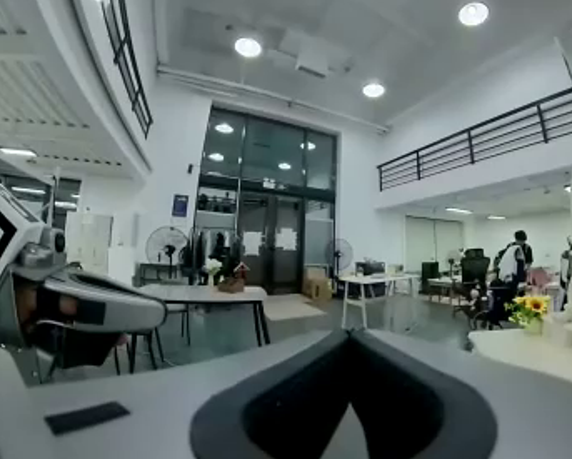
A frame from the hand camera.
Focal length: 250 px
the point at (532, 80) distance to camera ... 2.73 m
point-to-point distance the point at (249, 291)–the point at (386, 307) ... 3.18 m
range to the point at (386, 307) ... 4.57 m
